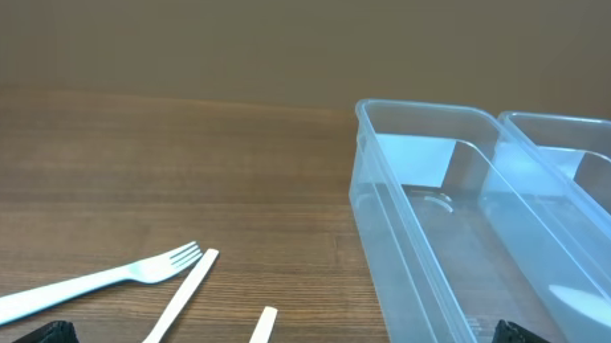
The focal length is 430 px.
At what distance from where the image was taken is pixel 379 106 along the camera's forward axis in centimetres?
40.8

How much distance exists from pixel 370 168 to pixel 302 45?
29.0cm

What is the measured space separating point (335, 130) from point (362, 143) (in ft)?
0.642

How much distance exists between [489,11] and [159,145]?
454 millimetres

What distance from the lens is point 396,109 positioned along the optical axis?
0.413 meters

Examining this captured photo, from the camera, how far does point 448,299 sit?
0.665ft

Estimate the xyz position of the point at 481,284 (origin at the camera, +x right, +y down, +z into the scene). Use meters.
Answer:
(0.146, 0.094, 0.358)

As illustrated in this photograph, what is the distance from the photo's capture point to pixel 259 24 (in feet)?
1.847

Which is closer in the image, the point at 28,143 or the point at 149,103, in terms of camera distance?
the point at 28,143

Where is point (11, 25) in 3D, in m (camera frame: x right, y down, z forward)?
(-0.376, -0.187, 0.537)

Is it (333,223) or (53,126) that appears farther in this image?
(53,126)

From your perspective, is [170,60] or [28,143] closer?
[28,143]

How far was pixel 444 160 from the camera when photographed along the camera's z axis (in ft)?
1.464

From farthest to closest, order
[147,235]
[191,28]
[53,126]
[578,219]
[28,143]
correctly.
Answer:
[191,28] → [53,126] → [28,143] → [147,235] → [578,219]

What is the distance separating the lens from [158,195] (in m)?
0.408

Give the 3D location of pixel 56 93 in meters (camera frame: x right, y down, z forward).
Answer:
(-0.337, -0.106, 0.569)

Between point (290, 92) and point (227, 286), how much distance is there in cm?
35.8

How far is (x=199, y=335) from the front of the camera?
0.920ft

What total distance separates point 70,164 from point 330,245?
0.278m

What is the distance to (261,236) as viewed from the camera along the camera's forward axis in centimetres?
37.6

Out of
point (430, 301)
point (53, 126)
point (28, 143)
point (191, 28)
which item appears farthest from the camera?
point (191, 28)

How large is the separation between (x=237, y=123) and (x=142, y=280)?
288 mm

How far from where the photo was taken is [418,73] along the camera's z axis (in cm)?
61.7
